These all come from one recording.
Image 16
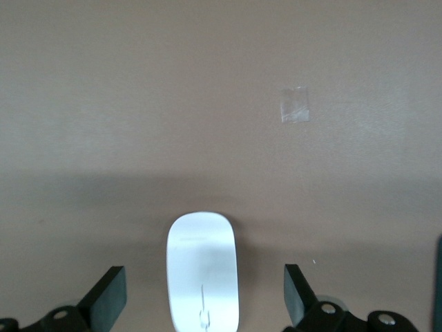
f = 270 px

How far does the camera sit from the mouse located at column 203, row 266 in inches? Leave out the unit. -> 8.7
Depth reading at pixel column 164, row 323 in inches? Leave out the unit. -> 9.5
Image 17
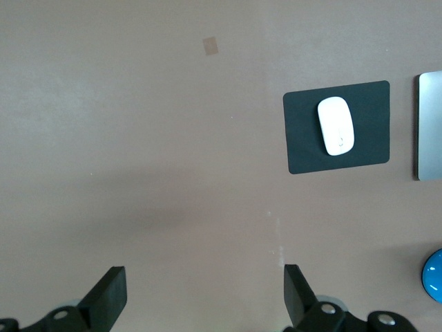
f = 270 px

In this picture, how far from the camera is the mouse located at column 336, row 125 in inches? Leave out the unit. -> 20.0
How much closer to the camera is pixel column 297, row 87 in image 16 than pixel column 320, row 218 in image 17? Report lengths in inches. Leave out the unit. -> 13.6
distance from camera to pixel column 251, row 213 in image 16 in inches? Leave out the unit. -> 9.2
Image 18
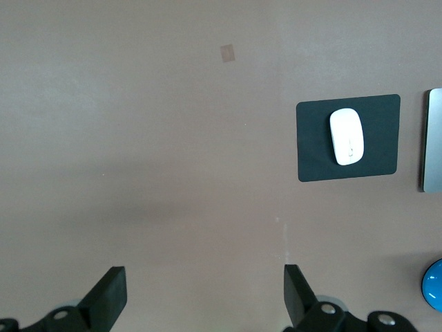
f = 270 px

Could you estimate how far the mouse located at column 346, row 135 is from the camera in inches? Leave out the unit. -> 20.4
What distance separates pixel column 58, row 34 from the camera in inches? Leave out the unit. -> 19.3
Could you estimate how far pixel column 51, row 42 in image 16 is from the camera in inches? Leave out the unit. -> 9.4
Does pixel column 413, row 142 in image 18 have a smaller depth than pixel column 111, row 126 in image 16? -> No
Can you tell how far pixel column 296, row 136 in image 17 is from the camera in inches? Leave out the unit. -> 21.0
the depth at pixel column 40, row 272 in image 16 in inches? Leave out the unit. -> 9.7
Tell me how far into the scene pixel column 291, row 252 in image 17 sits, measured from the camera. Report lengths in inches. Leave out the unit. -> 23.1
